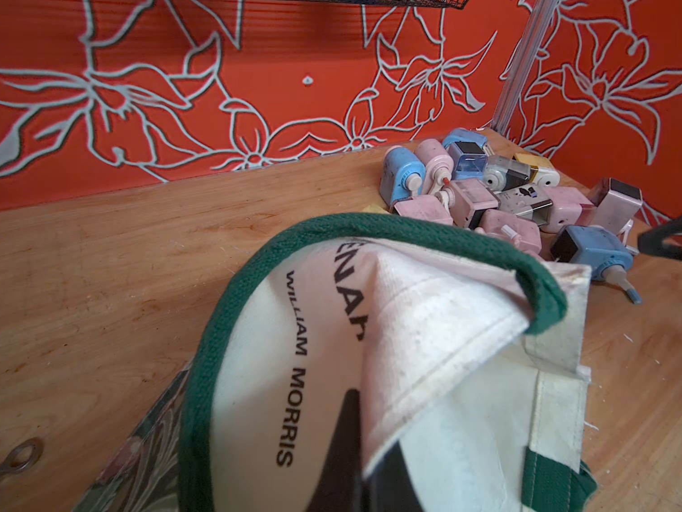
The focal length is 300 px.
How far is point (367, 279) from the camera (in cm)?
11.1
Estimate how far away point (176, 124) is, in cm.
49.4
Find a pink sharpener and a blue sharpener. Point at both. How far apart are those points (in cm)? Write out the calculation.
Pink sharpener: pixel (424, 208), depth ≈ 43.8 cm
Blue sharpener: pixel (467, 154), depth ≈ 51.2 cm
Offset in the image plane ≈ 12.7 cm
Depth offset = 51.2 − 43.8 = 7.4 cm
Total distance = √(offset in the image plane² + depth offset²) = √(12.7² + 7.4²) = 14.7 cm
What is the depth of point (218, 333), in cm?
12.8
